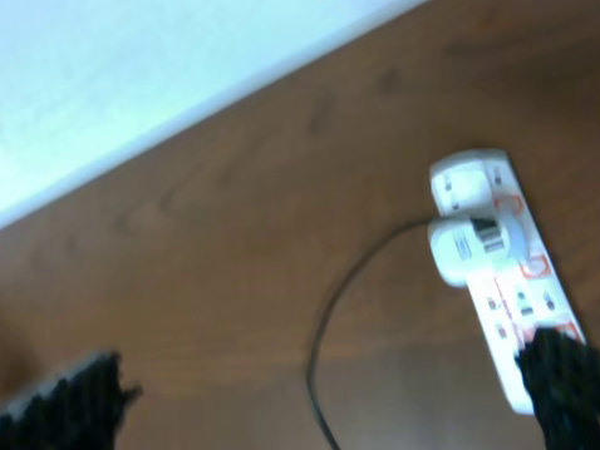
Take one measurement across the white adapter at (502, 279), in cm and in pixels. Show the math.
True size ~ 6.5 cm
Edges: (471, 293), (550, 259)
Size in the image = sqrt((550 - 471)**2 + (293 - 259)**2) = 86 px
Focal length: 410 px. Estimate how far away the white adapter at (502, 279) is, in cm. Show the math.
Depth = focal length * true size / size in the image = 410 * 6.5 / 86 = 31.0 cm
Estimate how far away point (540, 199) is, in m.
0.35
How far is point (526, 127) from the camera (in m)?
0.36
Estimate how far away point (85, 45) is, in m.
0.43
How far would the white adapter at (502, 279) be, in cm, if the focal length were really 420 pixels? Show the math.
Depth = focal length * true size / size in the image = 420 * 6.5 / 86 = 31.7 cm
